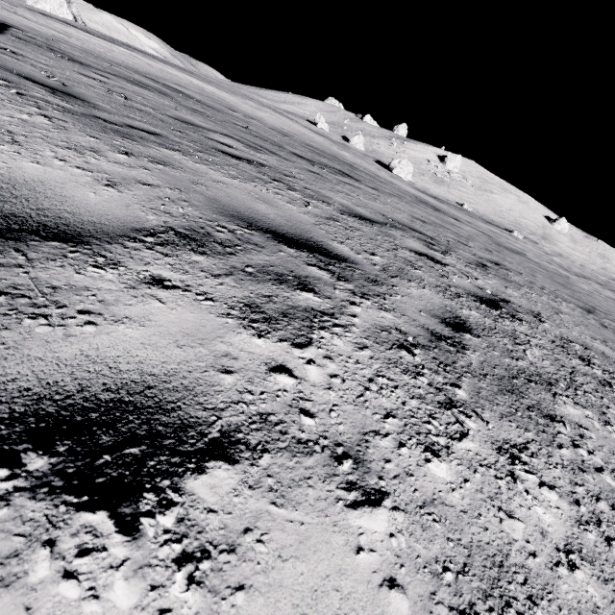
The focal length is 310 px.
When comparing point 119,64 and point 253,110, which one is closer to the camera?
point 119,64

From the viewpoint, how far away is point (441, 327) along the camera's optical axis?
221cm

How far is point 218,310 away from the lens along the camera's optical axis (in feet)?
4.57

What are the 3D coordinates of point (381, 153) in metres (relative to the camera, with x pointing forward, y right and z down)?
(52.50, 12.55, -26.33)

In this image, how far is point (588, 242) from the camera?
64.4m

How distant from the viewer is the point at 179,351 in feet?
3.71

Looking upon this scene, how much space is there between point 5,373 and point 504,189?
263ft

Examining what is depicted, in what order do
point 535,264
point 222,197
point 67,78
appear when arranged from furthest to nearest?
point 535,264 > point 67,78 > point 222,197

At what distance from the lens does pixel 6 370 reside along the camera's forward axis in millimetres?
865

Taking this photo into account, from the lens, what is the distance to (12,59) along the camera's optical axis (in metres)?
4.68

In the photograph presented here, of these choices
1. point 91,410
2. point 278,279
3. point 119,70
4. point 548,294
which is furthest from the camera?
point 119,70

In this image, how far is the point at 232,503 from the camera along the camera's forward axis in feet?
2.63

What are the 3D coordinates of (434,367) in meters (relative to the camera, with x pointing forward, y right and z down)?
(1.67, 0.69, 0.33)

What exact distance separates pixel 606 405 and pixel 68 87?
23.3 feet

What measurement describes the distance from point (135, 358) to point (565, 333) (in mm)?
4479

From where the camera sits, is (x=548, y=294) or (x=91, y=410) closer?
(x=91, y=410)

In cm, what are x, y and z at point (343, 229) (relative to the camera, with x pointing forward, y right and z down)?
(353, 41, -90)

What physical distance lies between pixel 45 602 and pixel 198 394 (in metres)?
0.53

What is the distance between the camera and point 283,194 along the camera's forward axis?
12.4ft

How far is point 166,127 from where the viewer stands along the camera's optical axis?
4676mm

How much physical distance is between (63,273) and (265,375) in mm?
914

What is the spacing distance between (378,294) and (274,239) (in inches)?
34.4

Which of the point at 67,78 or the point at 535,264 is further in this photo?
the point at 535,264
